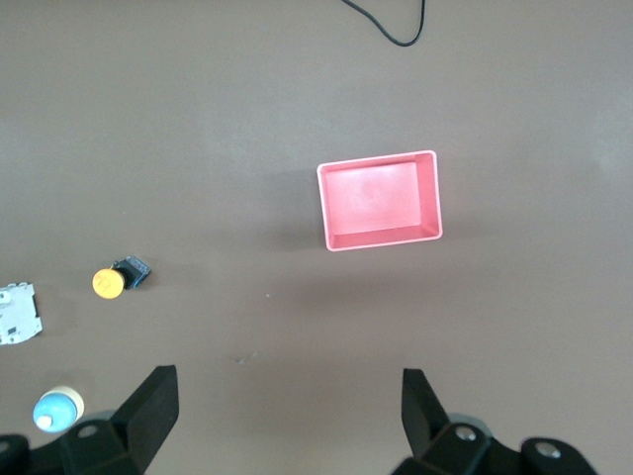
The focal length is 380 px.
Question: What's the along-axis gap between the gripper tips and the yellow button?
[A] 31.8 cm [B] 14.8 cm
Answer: A

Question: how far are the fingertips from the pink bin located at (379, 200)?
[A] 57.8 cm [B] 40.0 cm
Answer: B

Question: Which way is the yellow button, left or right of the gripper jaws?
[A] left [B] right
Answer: A

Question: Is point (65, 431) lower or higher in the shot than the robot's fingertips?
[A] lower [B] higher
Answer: A

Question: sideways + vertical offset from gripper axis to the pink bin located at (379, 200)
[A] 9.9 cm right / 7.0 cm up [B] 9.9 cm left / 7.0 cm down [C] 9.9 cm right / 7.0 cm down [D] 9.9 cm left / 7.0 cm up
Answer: A

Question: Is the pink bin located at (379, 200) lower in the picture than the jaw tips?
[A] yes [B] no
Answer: B

